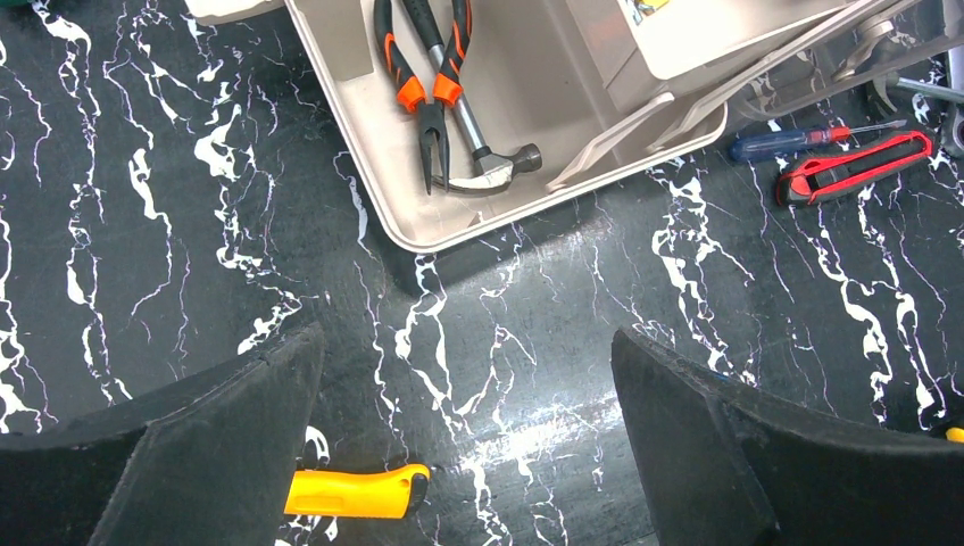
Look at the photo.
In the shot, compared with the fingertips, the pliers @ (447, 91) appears higher.
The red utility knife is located 39.6 cm from the end effector's fingertips.
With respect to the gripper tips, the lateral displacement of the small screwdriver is 23.3 cm to the right.
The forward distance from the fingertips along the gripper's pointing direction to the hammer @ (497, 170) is 20.9 cm.
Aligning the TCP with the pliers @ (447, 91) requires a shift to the left.
